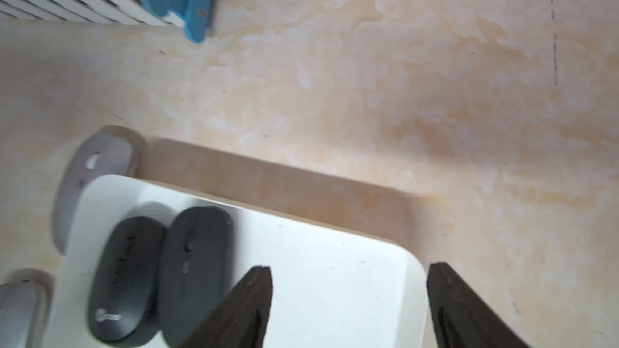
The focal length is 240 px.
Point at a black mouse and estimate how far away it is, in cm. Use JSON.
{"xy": [123, 323], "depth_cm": 18.3}
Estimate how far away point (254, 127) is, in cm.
22.6
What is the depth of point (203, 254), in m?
0.19
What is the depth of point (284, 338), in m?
0.20
